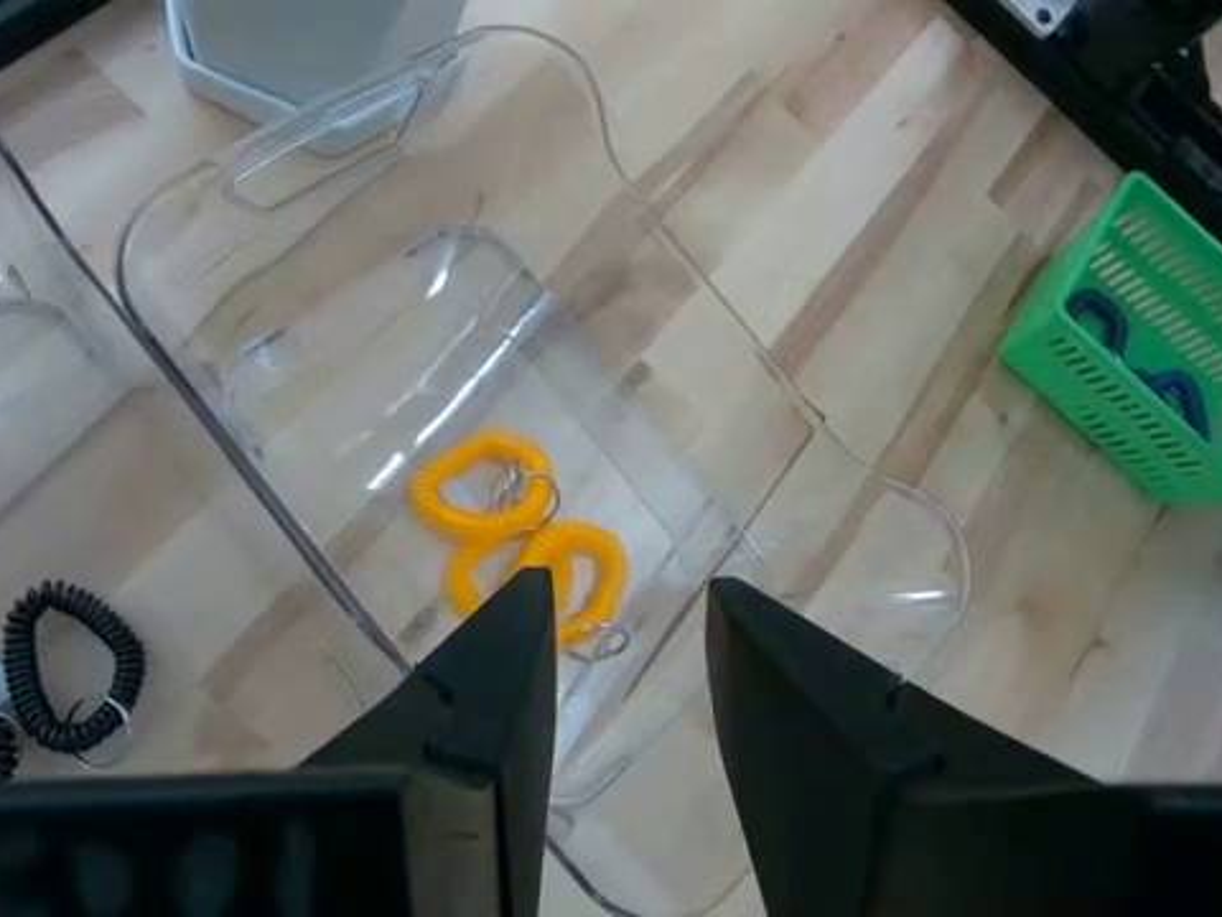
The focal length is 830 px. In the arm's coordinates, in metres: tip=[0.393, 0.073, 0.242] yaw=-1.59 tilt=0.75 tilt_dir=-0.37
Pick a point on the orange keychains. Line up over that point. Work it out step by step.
Orange keychains: at (523, 520)
Spot straight below the gripper: (413, 708)
Error right in the image ≈ 0.039 m
Error up in the image ≈ 0.075 m
Image right, in the arm's axes = (cos(yaw), sin(yaw)) = (cos(-1.59), sin(-1.59)) = (-0.019, -1.000)
Image up, in the arm's axes = (-sin(yaw), cos(yaw)) = (1.000, -0.019)
Move = error right × image right + error up × image up = 0.039 × (-0.019, -1.000) + 0.075 × (1.000, -0.019) = (0.074, -0.040) m
Target = tip + move = (0.393, 0.073) + (0.074, -0.040) = (0.467, 0.033) m
Distance to move = √(0.074² + (-0.040)²) = 0.084 m
Lined up before moving (within 0.02 m)? 0.084 ≥ 0.02, so no
